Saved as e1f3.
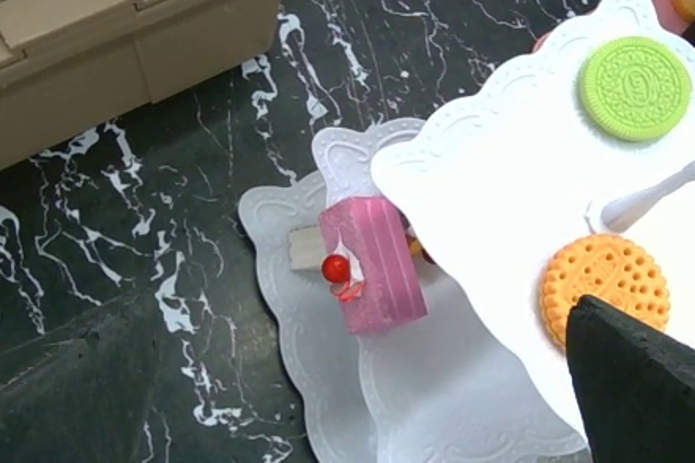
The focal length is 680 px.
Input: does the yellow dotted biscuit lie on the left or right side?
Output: right
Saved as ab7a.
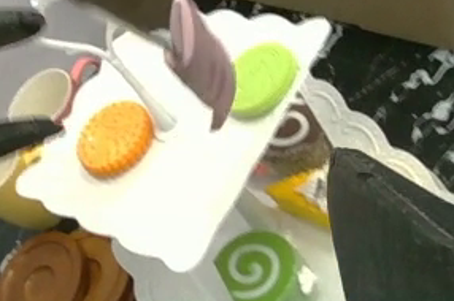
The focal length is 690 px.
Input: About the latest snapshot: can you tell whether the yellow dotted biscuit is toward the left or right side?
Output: left
